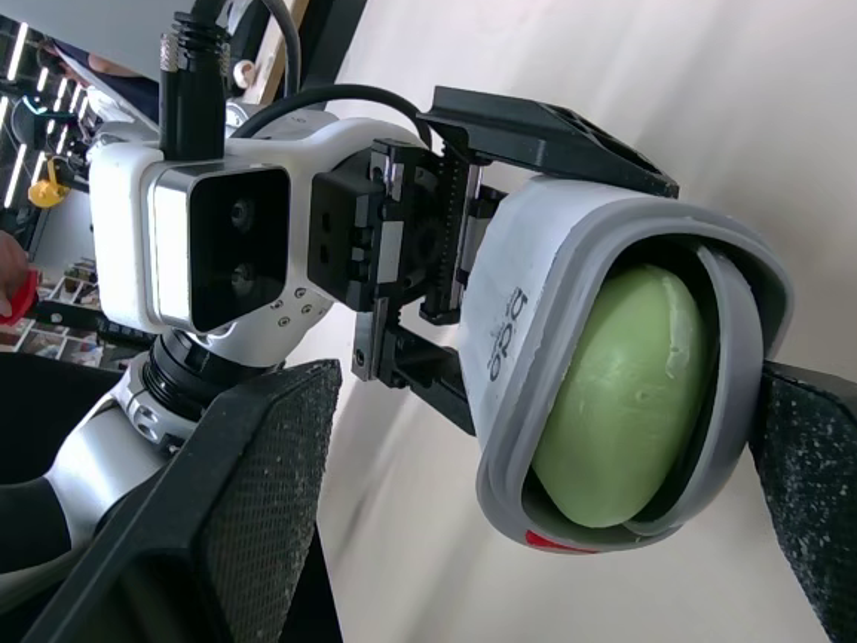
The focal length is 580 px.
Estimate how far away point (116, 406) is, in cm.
31.5
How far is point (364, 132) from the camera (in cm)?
19.2
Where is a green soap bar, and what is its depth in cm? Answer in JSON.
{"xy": [618, 426], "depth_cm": 8.5}
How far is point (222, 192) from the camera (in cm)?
14.1
